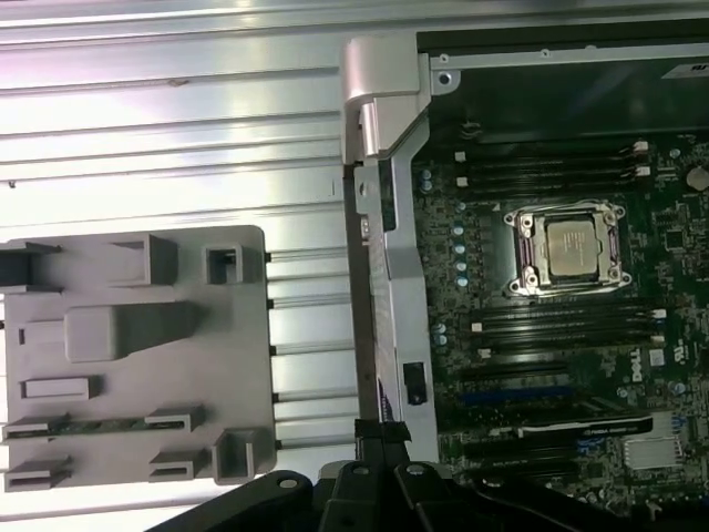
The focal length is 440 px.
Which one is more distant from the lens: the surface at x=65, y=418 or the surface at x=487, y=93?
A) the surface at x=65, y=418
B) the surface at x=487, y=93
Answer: A
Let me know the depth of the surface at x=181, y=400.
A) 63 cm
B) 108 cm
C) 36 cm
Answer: C
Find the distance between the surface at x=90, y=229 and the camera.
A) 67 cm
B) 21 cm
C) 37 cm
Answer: C
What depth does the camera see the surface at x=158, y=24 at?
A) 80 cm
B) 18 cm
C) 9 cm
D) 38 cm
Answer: D
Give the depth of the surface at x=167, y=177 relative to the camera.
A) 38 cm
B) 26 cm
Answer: A
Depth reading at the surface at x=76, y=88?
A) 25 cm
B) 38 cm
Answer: B
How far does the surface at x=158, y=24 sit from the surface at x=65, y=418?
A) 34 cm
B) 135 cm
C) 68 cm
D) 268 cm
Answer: A
